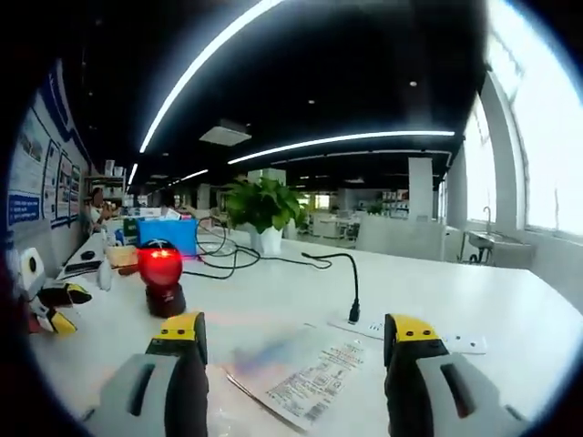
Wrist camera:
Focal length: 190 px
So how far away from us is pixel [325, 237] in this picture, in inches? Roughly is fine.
172

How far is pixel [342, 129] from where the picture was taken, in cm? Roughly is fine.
358

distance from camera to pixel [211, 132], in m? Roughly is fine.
3.39

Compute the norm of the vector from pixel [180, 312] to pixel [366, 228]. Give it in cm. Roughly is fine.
90

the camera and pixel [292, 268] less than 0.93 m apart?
Yes

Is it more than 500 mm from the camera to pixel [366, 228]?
Yes

